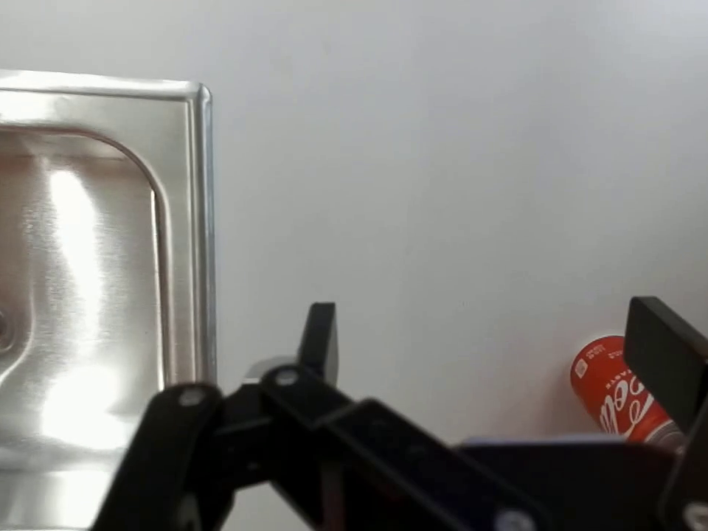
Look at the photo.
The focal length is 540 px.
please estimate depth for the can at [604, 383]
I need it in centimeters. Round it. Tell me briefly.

About 34 centimetres.

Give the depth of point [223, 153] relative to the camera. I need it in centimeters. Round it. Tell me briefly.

35 centimetres.

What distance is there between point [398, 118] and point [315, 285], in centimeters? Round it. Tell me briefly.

Close to 12 centimetres.

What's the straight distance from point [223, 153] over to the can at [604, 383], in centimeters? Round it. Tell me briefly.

Looks like 28 centimetres.

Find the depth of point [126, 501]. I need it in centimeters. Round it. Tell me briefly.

8 centimetres or so.

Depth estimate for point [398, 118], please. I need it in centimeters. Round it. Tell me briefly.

Looks like 34 centimetres.

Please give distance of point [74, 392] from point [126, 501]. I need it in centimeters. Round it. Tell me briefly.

Approximately 35 centimetres.

